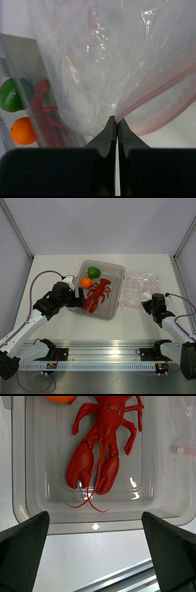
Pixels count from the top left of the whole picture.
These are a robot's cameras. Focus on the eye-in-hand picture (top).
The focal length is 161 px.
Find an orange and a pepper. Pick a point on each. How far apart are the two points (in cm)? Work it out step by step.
Orange: pixel (22, 131), depth: about 41.0 cm
Pepper: pixel (11, 94), depth: about 40.7 cm
Offset in the image plane: about 9.9 cm
Depth offset = 41.0 - 40.7 = 0.3 cm
Distance = sqrt(offset in the image plane^2 + depth offset^2) = sqrt(9.9^2 + 0.3^2) = 9.9 cm
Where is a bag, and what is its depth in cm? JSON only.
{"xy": [110, 53], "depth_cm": 22.5}
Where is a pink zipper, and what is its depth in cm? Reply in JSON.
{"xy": [183, 77], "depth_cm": 16.5}
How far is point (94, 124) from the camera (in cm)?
27.7
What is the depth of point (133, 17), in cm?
18.6
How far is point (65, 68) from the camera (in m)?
0.305
